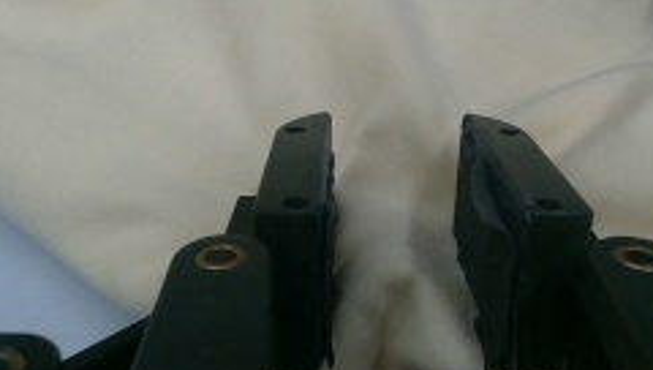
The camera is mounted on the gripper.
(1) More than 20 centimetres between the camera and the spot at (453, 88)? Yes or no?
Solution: No
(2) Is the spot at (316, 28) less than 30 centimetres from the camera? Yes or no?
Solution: Yes
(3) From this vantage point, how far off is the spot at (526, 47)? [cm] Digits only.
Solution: 11.2
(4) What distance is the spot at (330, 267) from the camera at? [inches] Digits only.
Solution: 3.3
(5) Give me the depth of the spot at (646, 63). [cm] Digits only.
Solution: 10.5
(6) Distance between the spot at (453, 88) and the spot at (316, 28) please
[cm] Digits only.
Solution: 2.8
